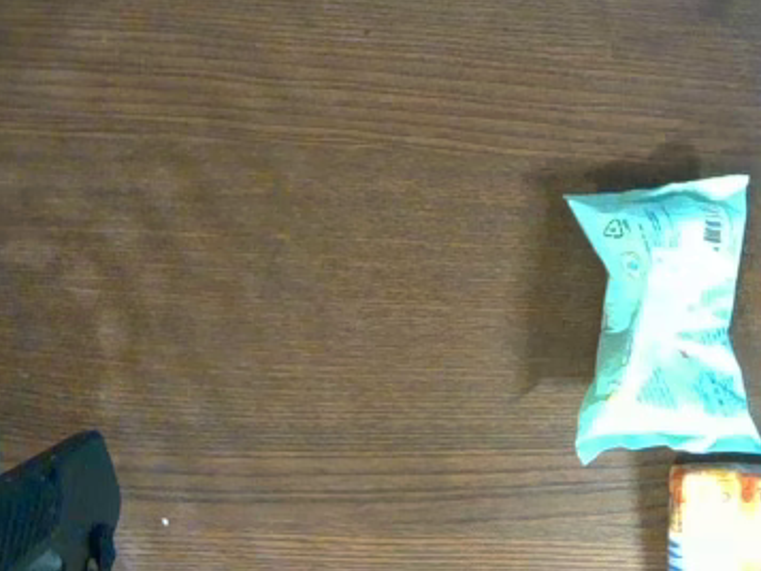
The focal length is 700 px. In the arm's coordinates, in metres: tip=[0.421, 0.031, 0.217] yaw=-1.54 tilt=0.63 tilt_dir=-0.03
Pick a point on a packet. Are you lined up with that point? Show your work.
Packet: at (666, 233)
Where the gripper would land, going straight down: (434, 380)
Offset right in the picture ≈ 0.096 m
Offset up in the picture ≈ 0.064 m
Picture right, in the arm's axes = (cos(yaw), sin(yaw)) = (cos(-1.54), sin(-1.54)) = (0.031, -1.000)
Picture up, in the arm's axes = (-sin(yaw), cos(yaw)) = (1.000, 0.031)
Move = offset right × picture right + offset up × picture up = 0.096 × (0.031, -1.000) + 0.064 × (1.000, 0.031) = (0.067, -0.094) m
Target = tip + move = (0.421, 0.031) + (0.067, -0.094) = (0.488, -0.063) m
Length of the move = √(0.067² + (-0.094)²) = 0.115 m
Lined up (within 0.02 m)? 0.115 ≥ 0.02, so no
